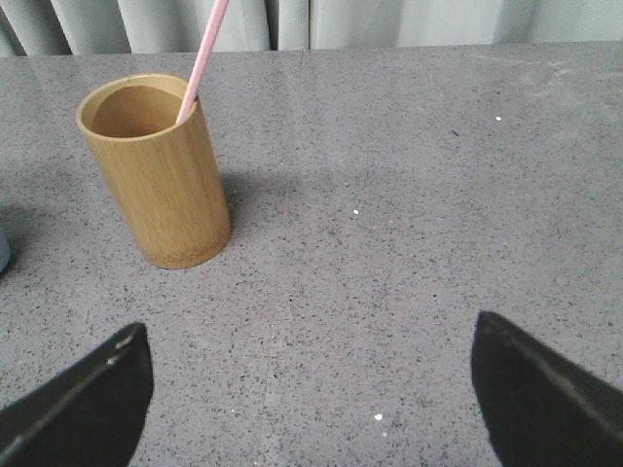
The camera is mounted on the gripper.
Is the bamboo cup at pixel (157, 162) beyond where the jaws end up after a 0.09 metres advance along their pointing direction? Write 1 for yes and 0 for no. 1
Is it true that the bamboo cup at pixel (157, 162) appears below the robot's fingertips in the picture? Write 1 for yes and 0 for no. 0.
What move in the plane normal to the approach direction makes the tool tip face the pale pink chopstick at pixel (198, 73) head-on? Left by 0.074 metres, up by 0.052 metres.
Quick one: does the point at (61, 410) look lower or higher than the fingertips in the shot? Lower.
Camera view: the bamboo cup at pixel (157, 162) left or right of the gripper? Left.
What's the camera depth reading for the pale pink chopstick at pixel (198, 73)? Roughly 0.303 metres.
